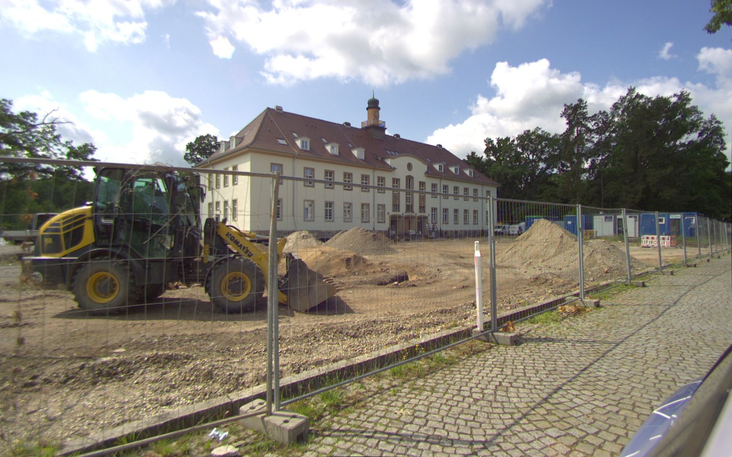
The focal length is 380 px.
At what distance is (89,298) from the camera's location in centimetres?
629

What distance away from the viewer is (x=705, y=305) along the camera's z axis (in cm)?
707

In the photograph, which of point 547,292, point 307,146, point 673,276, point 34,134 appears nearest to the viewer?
point 547,292

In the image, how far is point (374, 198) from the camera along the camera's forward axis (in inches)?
2026

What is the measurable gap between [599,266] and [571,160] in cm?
6477

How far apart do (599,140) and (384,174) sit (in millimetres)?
40397

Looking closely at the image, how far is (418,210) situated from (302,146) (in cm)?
2106

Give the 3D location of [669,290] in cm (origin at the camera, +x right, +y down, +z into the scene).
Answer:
(710, 147, 871)

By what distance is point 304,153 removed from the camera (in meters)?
43.5

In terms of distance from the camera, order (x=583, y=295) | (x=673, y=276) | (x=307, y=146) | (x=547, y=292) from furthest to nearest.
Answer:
(x=307, y=146) > (x=673, y=276) > (x=547, y=292) > (x=583, y=295)

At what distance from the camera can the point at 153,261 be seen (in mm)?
6636

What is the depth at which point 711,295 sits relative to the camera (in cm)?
807

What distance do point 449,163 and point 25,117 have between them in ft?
209

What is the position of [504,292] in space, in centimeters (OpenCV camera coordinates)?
(369, 170, 975)

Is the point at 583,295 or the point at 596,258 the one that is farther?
the point at 596,258

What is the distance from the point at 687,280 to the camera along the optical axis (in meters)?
10.3

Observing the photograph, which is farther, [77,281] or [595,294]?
[595,294]

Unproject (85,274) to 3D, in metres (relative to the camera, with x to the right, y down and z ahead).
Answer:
(-4.60, 0.81, 6.31)

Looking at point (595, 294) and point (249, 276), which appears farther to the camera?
point (595, 294)

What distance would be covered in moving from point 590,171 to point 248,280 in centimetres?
7640

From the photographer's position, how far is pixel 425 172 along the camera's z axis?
192ft

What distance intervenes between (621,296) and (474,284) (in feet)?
12.9

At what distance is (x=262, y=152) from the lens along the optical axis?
133ft
